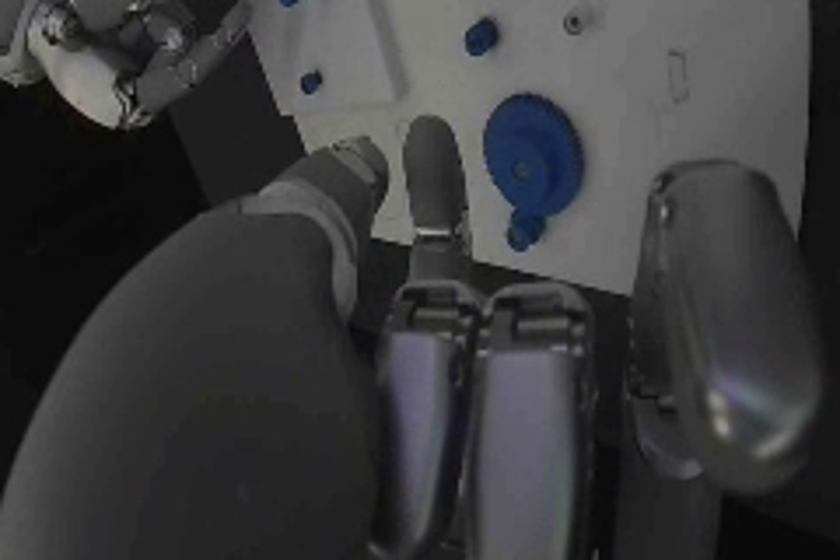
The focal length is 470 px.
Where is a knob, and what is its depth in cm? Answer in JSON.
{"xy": [530, 159], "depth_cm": 24.4}
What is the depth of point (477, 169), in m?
0.301
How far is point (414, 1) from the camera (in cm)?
27.1
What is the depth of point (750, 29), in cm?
14.9
